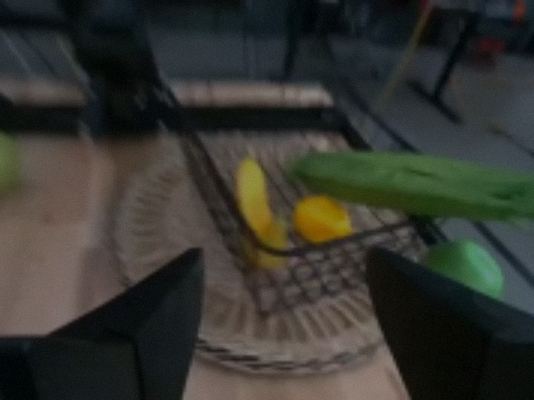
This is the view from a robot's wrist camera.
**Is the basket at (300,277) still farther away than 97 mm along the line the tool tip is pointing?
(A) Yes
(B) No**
(A)

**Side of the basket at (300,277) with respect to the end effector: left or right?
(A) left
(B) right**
(B)

